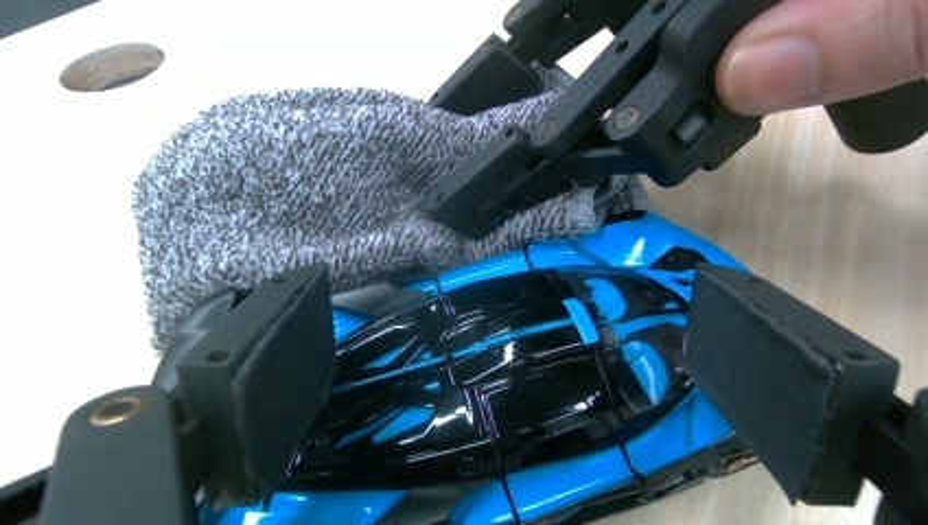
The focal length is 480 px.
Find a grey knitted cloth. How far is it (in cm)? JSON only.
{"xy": [296, 206], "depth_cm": 11.0}
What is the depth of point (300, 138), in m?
0.111
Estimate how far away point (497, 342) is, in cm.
10.1
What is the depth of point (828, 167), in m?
0.181
